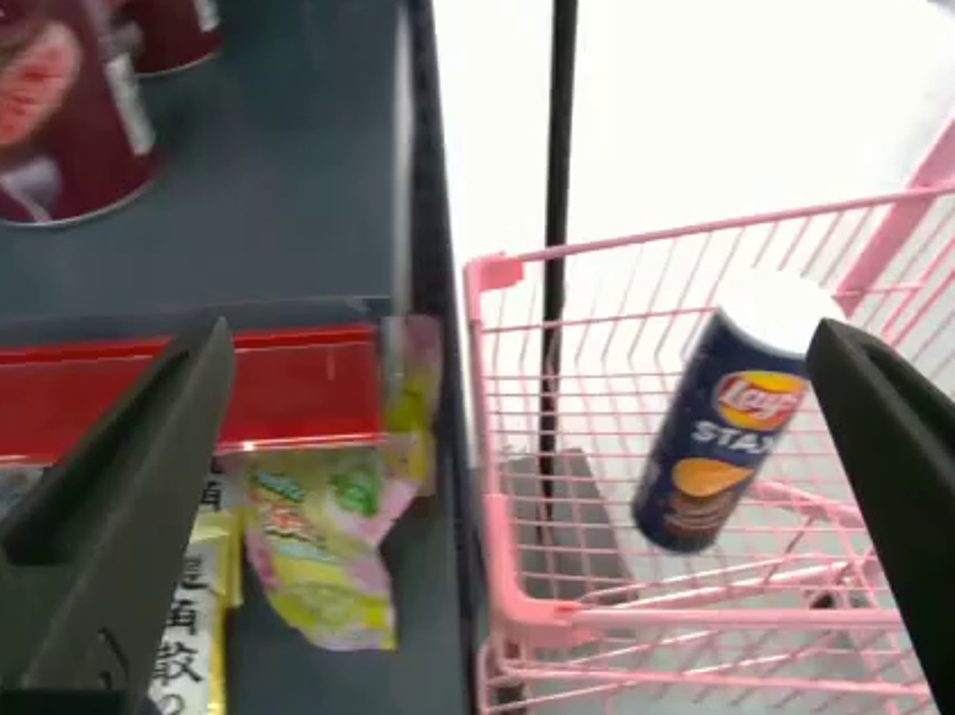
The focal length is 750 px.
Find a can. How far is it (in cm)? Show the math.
Position in the image: (739, 397)
Endpoints: (678, 387), (777, 434)
Size in the image = sqrt((777 - 678)^2 + (434 - 387)^2) = 110 px
Actual size ≈ 5.9 cm
Depth = focal length * actual size / size in the image = 750 * 5.9 / 110 = 40.2 cm
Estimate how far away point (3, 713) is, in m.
0.062
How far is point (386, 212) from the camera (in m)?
0.248
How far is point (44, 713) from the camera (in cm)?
6.2
